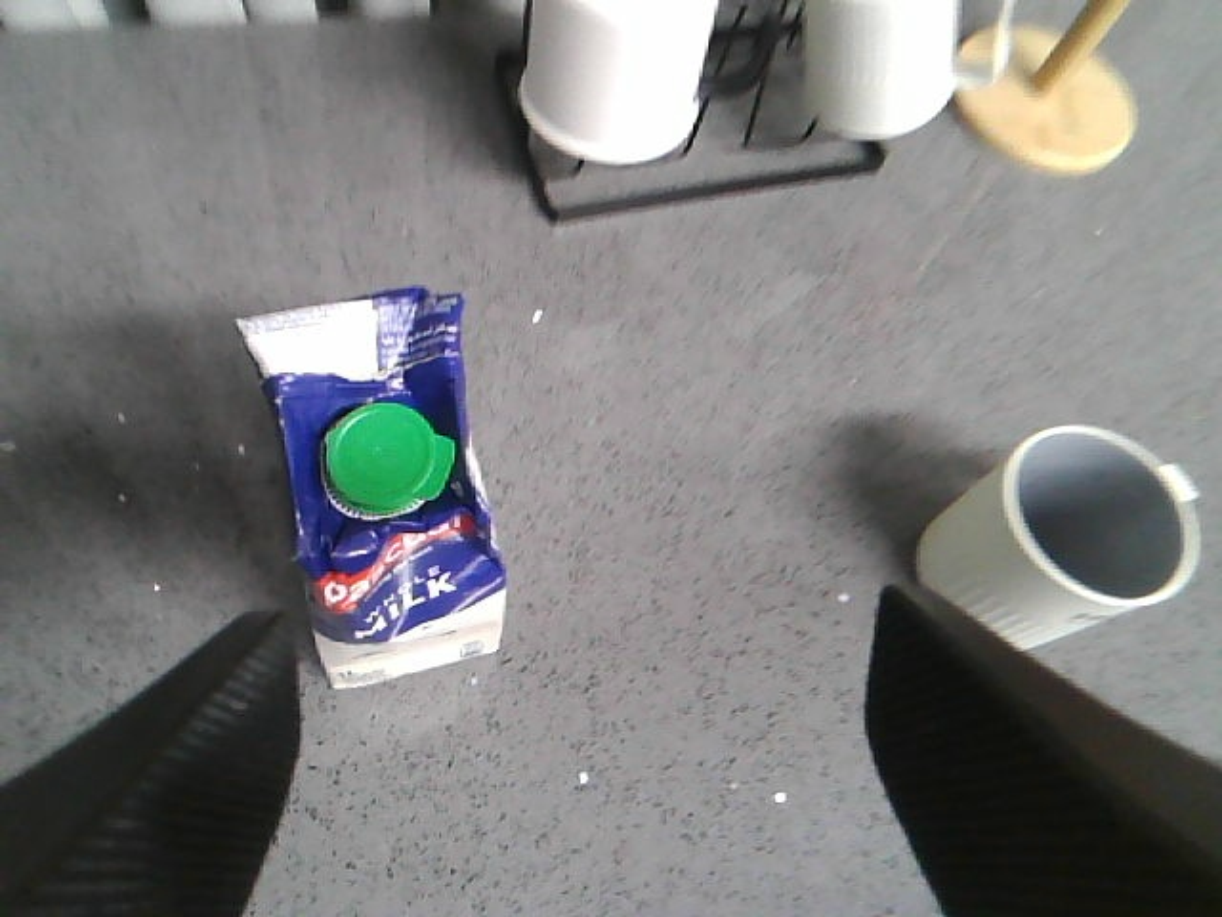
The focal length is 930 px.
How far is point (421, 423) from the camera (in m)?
0.269
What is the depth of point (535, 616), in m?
0.447
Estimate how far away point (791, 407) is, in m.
0.520
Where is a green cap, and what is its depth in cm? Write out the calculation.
Position in the image: (388, 463)
Edge pixels: (324, 474), (452, 442)
Apparent size = √((452 − 324)² + (474 − 442)²) = 132 px
Actual size ≈ 3.6 cm
Distance from the camera = focal length × actual size ÷ apparent size = 930 × 3.6 ÷ 132 = 25.4 cm
